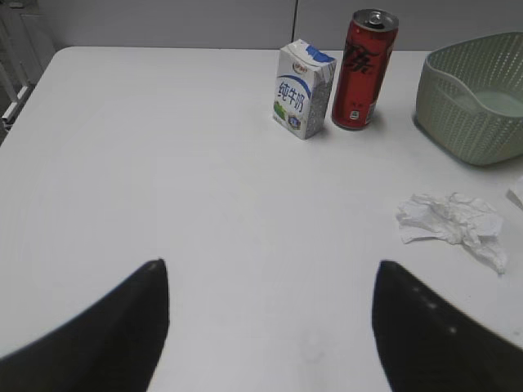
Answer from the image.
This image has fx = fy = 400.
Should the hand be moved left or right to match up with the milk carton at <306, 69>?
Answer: Right
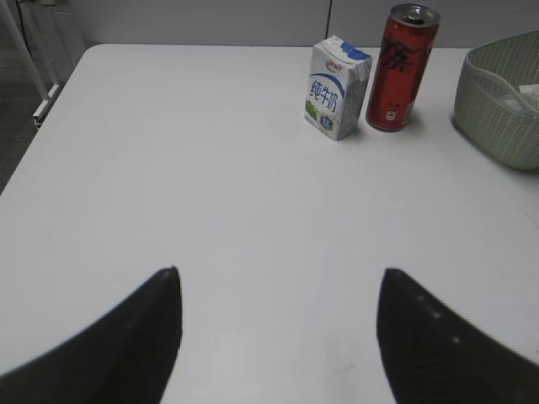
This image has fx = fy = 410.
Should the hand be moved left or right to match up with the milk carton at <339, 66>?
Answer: Right
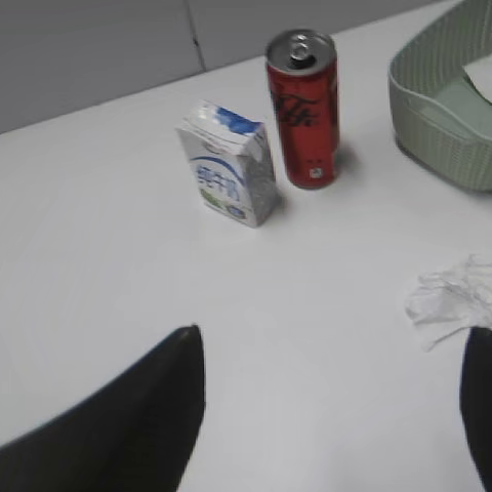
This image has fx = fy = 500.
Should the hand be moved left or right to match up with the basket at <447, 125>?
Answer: Right
